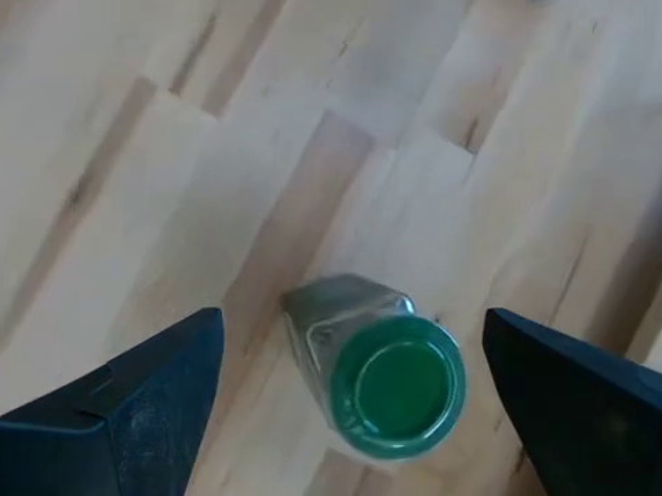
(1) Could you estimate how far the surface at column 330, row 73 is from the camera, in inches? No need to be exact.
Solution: 9 in
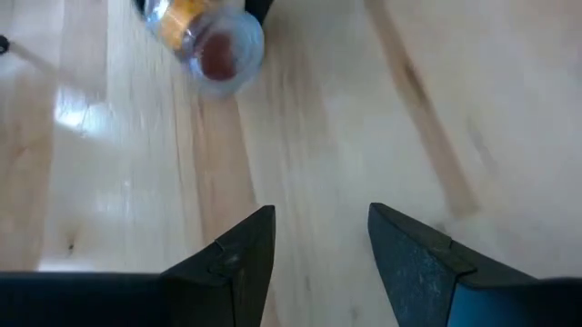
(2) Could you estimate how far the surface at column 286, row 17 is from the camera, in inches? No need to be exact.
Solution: 6 in
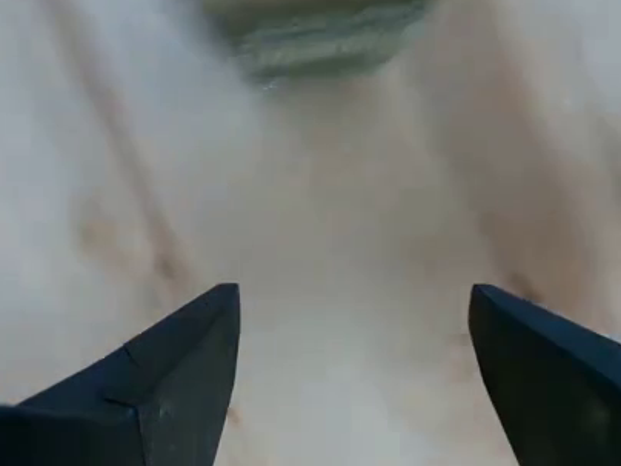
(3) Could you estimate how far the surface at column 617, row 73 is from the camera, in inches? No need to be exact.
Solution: 6 in
